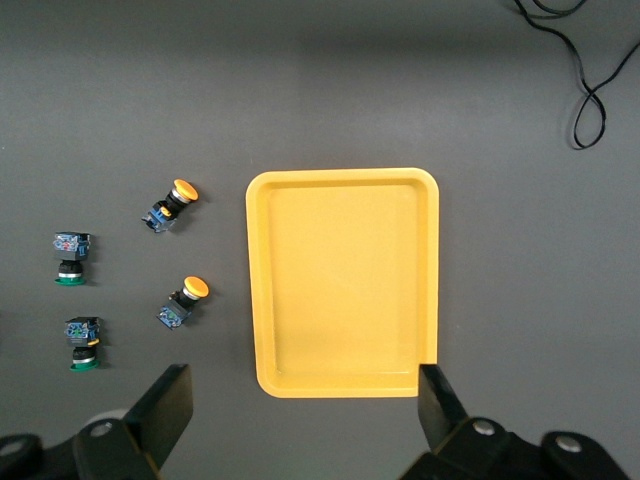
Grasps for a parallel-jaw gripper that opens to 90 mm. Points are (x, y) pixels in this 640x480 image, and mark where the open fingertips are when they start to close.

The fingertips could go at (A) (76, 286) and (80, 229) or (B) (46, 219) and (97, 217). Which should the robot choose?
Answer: A

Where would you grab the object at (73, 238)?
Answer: [[70, 228], [77, 286]]

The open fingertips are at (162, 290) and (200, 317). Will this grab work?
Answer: Yes

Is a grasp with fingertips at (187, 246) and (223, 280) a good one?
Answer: No

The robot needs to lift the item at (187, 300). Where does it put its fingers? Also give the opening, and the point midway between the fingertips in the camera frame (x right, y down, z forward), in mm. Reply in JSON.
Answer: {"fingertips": [[171, 280], [199, 323]], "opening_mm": 77, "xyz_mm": [-209, 92, 587]}

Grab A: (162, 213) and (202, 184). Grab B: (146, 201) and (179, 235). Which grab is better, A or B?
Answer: B

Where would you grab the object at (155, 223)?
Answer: [[162, 193], [185, 218]]

